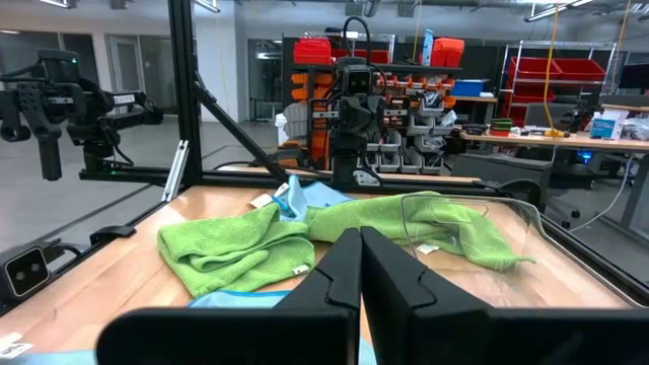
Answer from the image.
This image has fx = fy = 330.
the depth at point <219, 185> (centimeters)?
Close to 78 cm.
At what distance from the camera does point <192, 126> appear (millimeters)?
About 730 mm.
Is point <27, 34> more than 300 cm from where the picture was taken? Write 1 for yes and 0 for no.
1
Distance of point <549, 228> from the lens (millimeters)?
Estimated at 584 mm.
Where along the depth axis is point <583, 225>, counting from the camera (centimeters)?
It's about 267 cm away.
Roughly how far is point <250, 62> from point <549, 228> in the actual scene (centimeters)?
My estimate is 514 cm.
